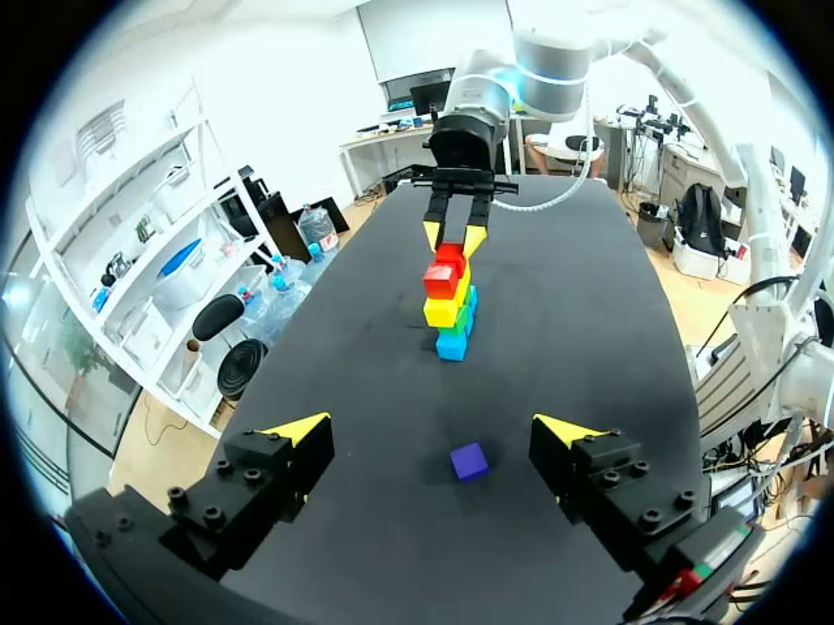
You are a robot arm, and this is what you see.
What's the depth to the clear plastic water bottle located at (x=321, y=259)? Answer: approx. 136.0cm
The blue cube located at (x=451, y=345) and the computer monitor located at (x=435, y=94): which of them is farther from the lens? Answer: the computer monitor
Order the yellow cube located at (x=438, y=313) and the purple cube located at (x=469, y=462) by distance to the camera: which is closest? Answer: the purple cube
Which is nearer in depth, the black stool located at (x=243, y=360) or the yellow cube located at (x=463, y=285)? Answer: the yellow cube
